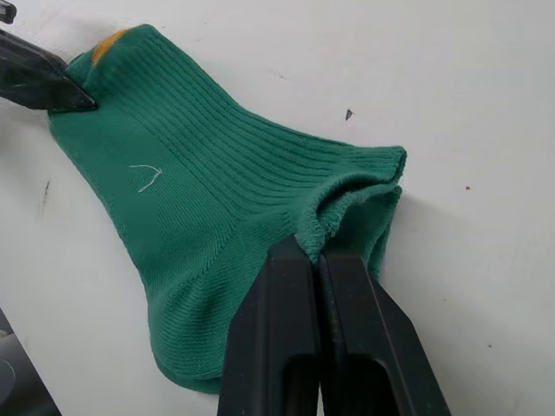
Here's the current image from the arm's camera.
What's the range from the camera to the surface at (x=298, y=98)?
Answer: 188 mm
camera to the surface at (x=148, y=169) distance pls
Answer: 169 mm
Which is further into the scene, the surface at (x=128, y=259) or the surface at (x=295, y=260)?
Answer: the surface at (x=128, y=259)
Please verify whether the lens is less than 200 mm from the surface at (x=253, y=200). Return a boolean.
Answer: true
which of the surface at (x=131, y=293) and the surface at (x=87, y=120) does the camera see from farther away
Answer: the surface at (x=87, y=120)
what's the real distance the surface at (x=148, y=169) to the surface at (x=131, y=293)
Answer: 57 mm
